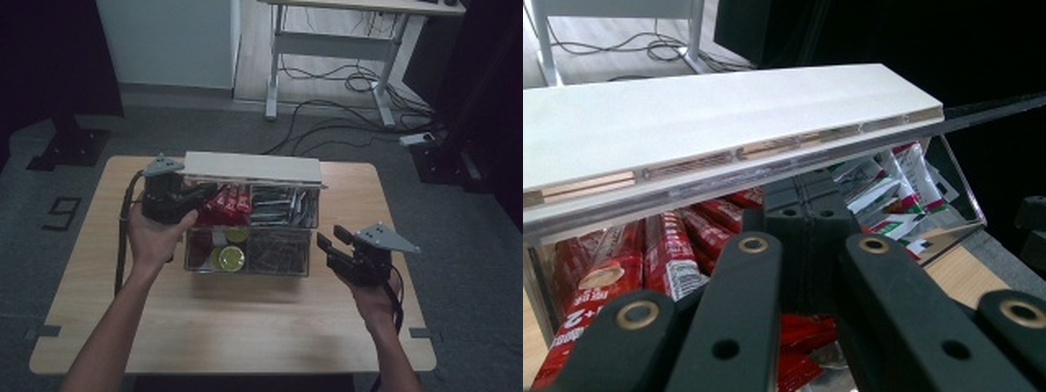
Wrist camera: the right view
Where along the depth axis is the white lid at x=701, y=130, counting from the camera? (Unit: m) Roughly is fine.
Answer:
0.16 m
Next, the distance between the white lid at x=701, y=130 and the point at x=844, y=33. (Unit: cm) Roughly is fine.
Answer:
139 cm
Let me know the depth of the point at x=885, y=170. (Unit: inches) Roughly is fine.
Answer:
10 in
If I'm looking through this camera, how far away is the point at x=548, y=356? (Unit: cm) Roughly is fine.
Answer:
10 cm
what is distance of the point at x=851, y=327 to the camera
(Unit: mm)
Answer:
75 mm
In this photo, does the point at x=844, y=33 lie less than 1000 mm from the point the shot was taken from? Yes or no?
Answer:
No
